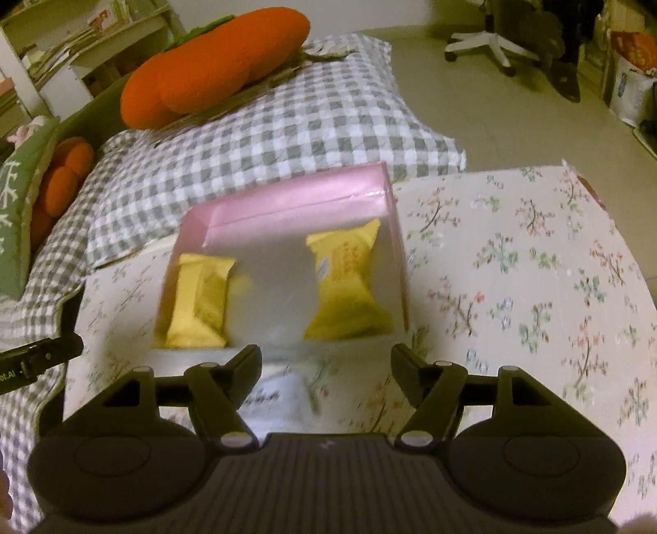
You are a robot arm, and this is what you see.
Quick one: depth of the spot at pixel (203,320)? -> 27.7 cm
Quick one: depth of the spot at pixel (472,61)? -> 117.0 cm
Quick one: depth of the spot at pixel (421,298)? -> 26.7 cm
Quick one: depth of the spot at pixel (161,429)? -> 5.4 cm
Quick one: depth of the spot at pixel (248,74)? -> 36.2 cm
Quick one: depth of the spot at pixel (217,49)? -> 32.6 cm
